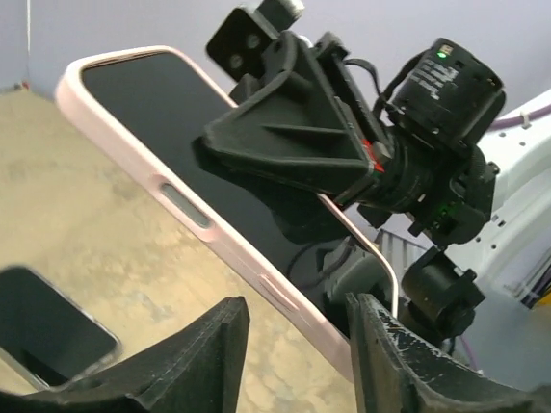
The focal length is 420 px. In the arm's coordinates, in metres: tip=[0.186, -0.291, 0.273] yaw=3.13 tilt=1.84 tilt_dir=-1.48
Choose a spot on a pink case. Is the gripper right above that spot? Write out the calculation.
Pink case: at (86, 115)
Spot straight below the gripper: (299, 304)
Gap right in the picture ~ -0.078 m
Gap up in the picture ~ 0.004 m
Picture right, in the arm's axes = (cos(yaw), sin(yaw)) = (cos(3.13), sin(3.13)) = (-1.000, 0.012)
Picture up, in the arm's axes = (-sin(yaw), cos(yaw)) = (-0.012, -1.000)
Move = gap right * picture right + gap up * picture up = -0.078 * (-1.000, 0.012) + 0.004 * (-0.012, -1.000) = (0.078, -0.005) m
Target = tip + move = (0.186, -0.291) + (0.078, -0.005) = (0.264, -0.296) m
Length of the move = sqrt(0.078**2 + (-0.005)**2) = 0.078 m
Lined up (within 0.02 m)? 0.078 >= 0.02, so no
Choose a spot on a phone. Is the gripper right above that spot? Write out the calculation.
Phone: at (43, 334)
Spot straight below the gripper: (299, 304)
Gap right in the picture ~ -0.167 m
Gap up in the picture ~ 0.160 m (as if seen from straight overhead; perspective puts the point's pixel below the landing spot)
Picture right, in the arm's axes = (cos(yaw), sin(yaw)) = (cos(3.13), sin(3.13)) = (-1.000, 0.012)
Picture up, in the arm's axes = (-sin(yaw), cos(yaw)) = (-0.012, -1.000)
Move = gap right * picture right + gap up * picture up = -0.167 * (-1.000, 0.012) + 0.160 * (-0.012, -1.000) = (0.165, -0.162) m
Target = tip + move = (0.186, -0.291) + (0.165, -0.162) = (0.351, -0.453) m
Length of the move = sqrt(0.165**2 + (-0.162)**2) = 0.231 m
Lined up (within 0.02 m)? 0.231 >= 0.02, so no
